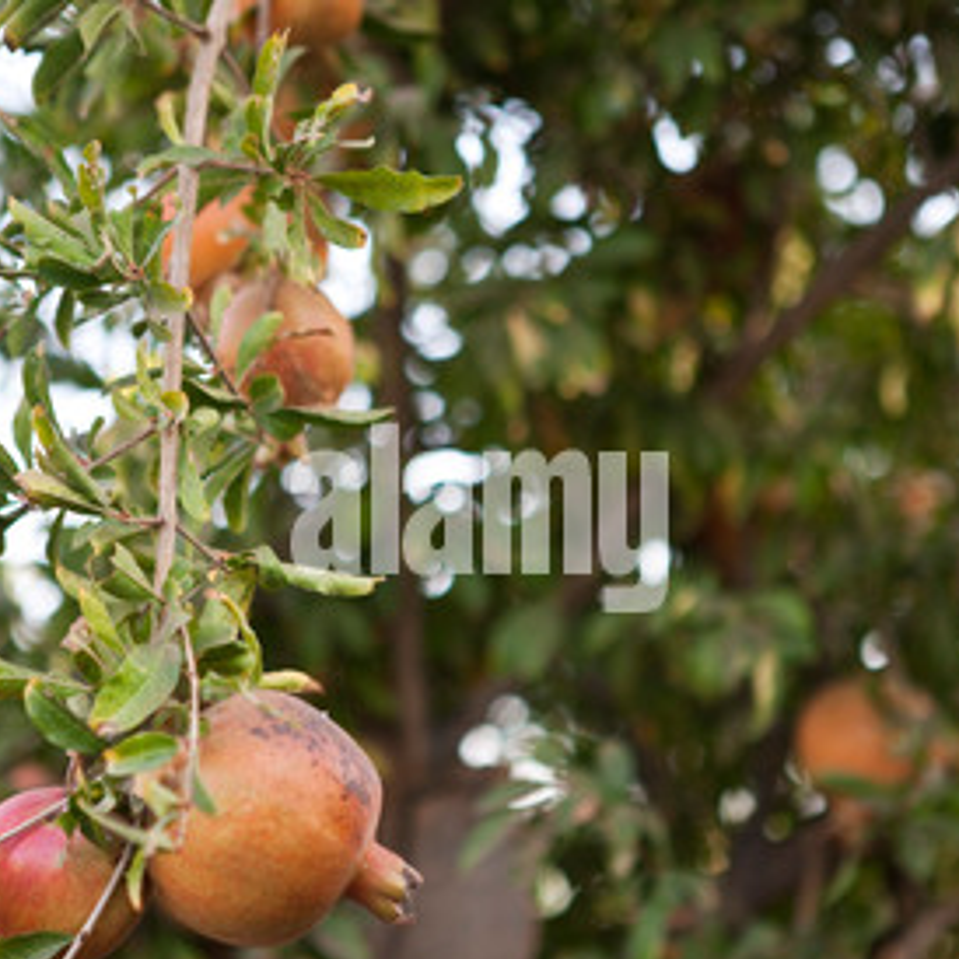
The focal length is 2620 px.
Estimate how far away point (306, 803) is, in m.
0.836
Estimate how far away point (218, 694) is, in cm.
85.0
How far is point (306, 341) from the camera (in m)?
0.996
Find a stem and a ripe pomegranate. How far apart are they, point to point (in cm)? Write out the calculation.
Stem: pixel (190, 733), depth ≈ 81.1 cm
Ripe pomegranate: pixel (278, 827), depth ≈ 83.0 cm
Offset across the image ≈ 4.0 cm
Depth offset = 83.0 - 81.1 = 1.9 cm
Total distance = √(offset across the image² + depth offset²) = √(4.0² + 1.9²) = 4.4 cm
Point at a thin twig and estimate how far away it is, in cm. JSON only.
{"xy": [71, 950], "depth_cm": 80.8}
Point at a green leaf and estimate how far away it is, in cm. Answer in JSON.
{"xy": [393, 190], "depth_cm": 91.1}
